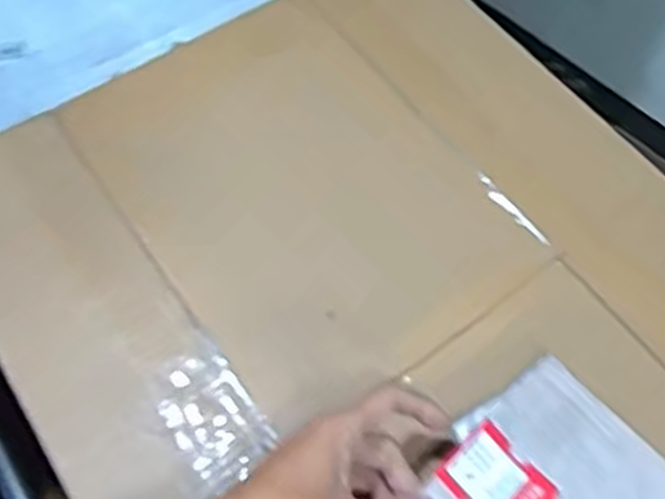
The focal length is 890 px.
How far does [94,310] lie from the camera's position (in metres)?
0.67

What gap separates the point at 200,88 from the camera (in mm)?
773

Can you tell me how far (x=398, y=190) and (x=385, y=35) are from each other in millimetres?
162

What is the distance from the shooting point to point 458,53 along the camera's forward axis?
2.579ft

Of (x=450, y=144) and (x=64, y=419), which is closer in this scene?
(x=64, y=419)

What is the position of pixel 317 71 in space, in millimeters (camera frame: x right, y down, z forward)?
(-14, -159, 779)

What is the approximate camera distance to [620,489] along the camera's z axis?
596 millimetres

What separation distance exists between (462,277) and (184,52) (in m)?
0.32

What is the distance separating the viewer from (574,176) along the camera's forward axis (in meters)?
0.71

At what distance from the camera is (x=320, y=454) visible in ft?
1.72

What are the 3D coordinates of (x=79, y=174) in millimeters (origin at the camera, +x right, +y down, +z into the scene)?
(-207, -63, 732)

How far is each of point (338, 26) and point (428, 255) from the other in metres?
0.24

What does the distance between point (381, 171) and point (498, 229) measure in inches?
4.21

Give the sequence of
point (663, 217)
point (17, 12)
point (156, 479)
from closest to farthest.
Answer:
point (156, 479), point (663, 217), point (17, 12)

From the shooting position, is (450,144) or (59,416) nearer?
(59,416)

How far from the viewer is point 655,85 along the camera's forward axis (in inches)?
76.12

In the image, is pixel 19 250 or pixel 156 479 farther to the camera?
pixel 19 250

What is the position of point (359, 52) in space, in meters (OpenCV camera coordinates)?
(0.024, -0.179, 0.789)

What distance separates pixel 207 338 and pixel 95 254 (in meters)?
0.12

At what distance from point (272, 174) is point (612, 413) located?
315mm

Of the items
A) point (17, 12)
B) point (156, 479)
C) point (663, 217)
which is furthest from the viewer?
point (17, 12)

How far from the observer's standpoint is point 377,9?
0.81 metres

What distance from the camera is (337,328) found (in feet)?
2.21
